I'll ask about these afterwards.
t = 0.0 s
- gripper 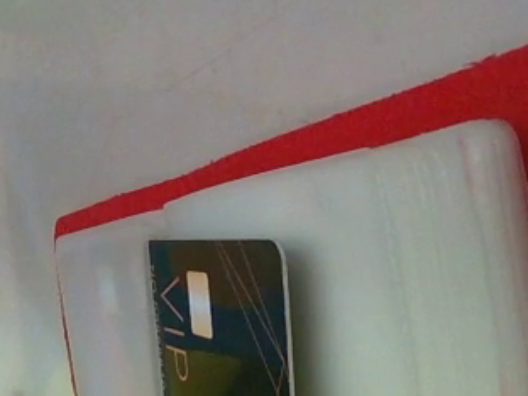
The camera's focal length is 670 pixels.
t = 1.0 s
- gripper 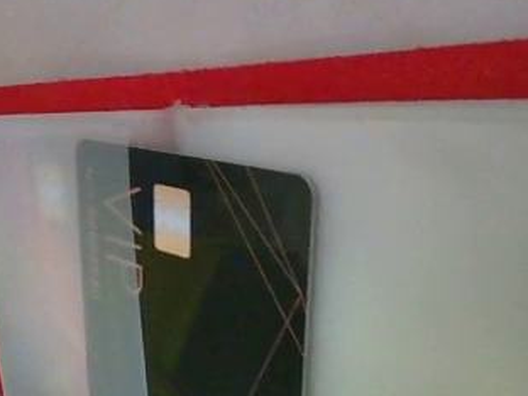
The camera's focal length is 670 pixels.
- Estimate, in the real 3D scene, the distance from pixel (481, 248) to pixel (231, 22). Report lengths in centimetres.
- It comes to 5.5cm.
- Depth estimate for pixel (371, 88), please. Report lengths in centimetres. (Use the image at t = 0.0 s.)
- About 9.3cm from the camera.
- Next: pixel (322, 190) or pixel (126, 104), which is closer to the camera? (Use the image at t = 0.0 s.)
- It's pixel (322, 190).
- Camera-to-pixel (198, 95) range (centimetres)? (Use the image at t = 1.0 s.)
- About 11.3cm.
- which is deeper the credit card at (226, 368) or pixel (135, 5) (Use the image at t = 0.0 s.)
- Pixel (135, 5) is deeper.
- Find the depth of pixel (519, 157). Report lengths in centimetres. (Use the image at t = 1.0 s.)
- Its depth is about 7.5cm.
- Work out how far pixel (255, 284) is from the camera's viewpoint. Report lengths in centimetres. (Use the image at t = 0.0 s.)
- It's 9.5cm away.
